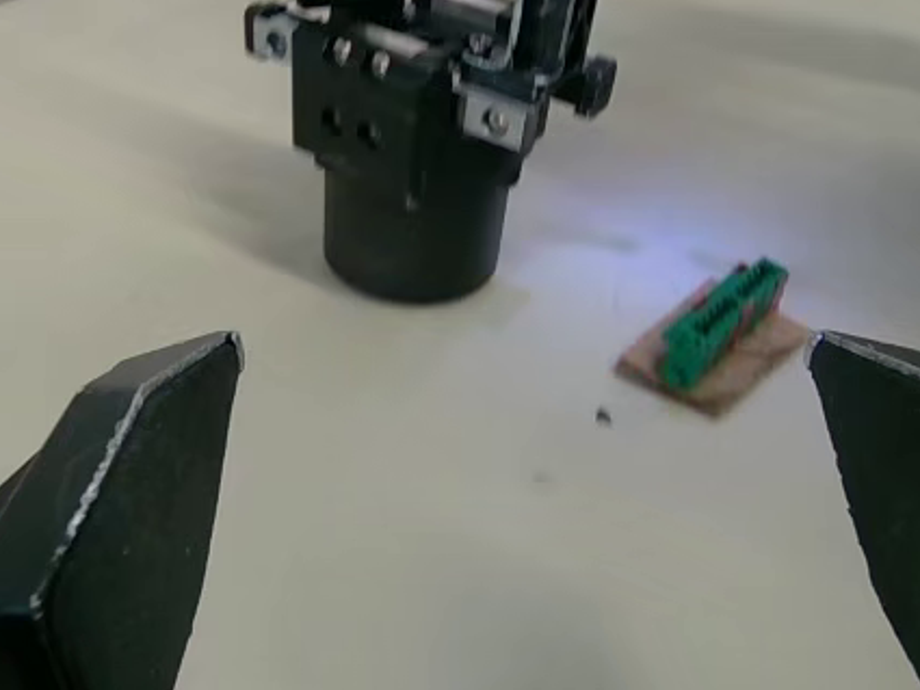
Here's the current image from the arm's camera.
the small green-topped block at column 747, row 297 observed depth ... 21.1 centimeters.
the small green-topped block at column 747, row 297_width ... 1.2 centimeters.
